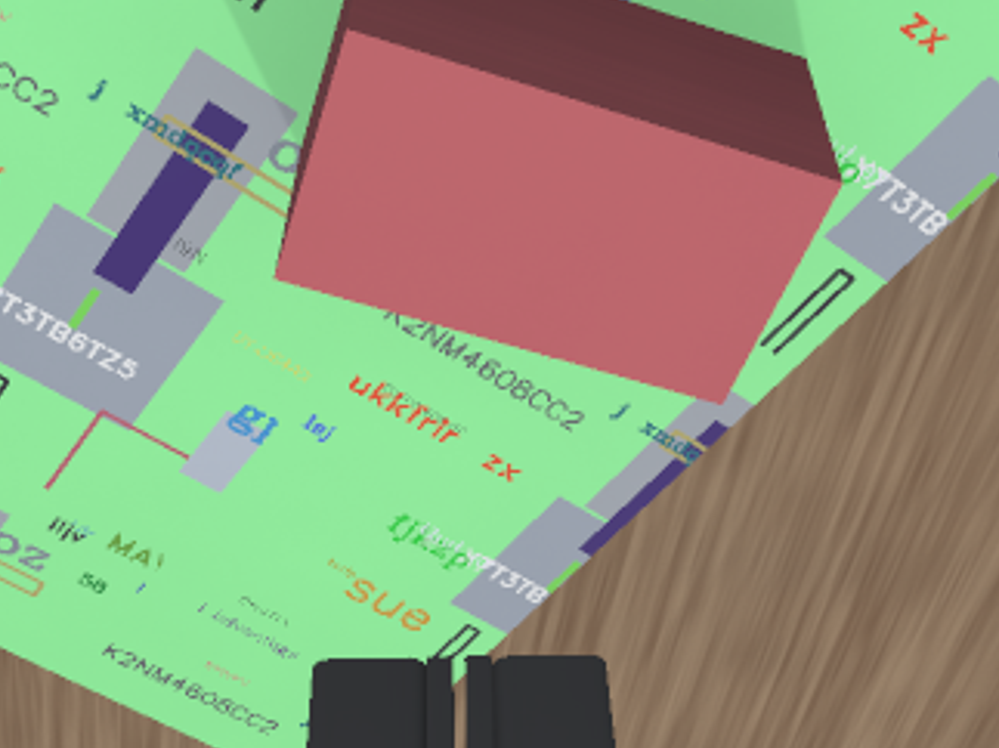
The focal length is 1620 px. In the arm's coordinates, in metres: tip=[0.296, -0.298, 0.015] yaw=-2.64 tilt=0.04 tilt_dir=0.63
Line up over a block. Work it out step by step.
Block: at (558, 171)
Where the gripper would land: (478, 236)
Offset right in the image ≈ 0.010 m
Offset up in the image ≈ 0.028 m
Image right, in the arm's axes = (cos(yaw), sin(yaw)) = (cos(-2.64), sin(-2.64)) = (-0.877, -0.481)
Image up, in the arm's axes = (-sin(yaw), cos(yaw)) = (0.481, -0.877)
Move = offset right · image right + offset up · image up = 0.010 · (-0.877, -0.481) + 0.028 · (0.481, -0.877) = (0.005, -0.029) m
Goal = tip + move = (0.296, -0.298) + (0.005, -0.029) = (0.301, -0.327) m
Distance to move = √(0.005² + (-0.029)²) = 0.029 m
Lined up before moving (within 0.02 m)? 0.029 ≥ 0.02, so no
